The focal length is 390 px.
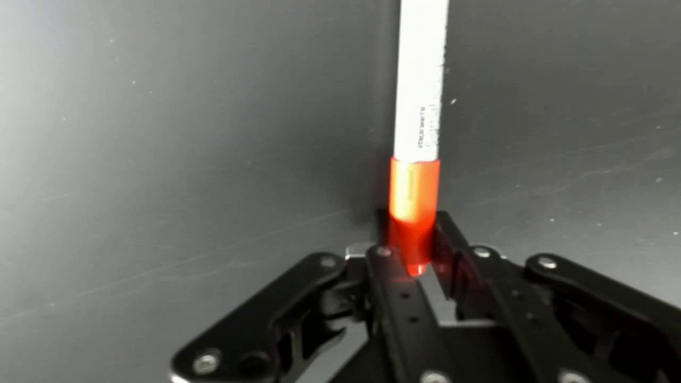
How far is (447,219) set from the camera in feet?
0.516

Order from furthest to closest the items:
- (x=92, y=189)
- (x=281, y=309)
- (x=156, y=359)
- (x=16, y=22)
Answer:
(x=156, y=359)
(x=92, y=189)
(x=16, y=22)
(x=281, y=309)

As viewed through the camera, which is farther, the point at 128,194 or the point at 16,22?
the point at 128,194

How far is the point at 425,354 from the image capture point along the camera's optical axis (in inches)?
2.98

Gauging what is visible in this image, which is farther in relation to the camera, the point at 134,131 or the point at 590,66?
the point at 590,66

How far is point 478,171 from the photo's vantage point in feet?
0.586

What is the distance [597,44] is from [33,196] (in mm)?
236

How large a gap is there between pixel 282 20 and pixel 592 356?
147mm

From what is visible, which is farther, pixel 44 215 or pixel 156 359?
pixel 156 359

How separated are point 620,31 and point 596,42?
12 mm

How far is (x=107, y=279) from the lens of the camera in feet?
0.541

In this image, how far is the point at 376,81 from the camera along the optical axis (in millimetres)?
156

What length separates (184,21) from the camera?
13.6cm

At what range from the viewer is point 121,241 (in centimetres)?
16.0

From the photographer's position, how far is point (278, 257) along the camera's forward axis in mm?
176

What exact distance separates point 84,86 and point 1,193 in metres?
0.053

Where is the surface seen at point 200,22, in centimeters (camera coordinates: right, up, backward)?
(-5.0, 6.0, -13.7)

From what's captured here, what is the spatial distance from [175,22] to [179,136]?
0.041 m

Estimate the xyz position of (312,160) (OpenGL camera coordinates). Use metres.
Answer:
(-0.013, 0.014, -0.162)

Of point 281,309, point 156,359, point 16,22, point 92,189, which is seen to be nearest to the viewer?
point 281,309

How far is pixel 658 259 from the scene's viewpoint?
0.217 m

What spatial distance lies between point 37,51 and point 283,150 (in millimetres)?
89

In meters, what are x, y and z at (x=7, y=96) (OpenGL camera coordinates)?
(-0.115, 0.034, -0.134)
